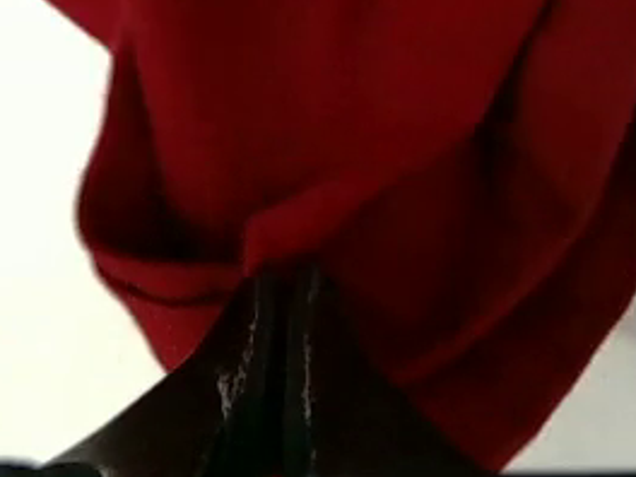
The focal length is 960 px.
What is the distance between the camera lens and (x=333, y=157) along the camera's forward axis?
0.500 feet

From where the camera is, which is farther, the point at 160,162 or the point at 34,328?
the point at 34,328

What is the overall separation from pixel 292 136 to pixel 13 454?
0.951 feet

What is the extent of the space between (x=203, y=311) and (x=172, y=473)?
7.8 centimetres

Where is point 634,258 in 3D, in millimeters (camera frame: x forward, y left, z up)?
(155, -52, -3)

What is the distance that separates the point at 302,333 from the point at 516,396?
5.8 centimetres

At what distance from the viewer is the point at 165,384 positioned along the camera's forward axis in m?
0.100

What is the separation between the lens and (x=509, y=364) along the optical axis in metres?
0.160

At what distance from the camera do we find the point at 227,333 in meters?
0.116

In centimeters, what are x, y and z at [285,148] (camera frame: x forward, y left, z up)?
(15.2, 0.5, 1.5)

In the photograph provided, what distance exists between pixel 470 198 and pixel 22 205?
174 millimetres

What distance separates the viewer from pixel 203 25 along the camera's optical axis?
0.143 metres

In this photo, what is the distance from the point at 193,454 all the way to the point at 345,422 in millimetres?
15

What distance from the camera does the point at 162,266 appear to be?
6.03 inches

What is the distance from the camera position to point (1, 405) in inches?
14.84

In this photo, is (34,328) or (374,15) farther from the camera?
(34,328)

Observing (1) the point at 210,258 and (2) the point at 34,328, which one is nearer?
(1) the point at 210,258

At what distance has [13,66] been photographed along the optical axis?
25.3cm

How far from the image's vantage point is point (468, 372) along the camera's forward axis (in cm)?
15.9

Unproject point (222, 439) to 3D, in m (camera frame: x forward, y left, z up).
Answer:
(0.086, 0.008, -0.018)

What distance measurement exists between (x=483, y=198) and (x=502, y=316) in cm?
2.0
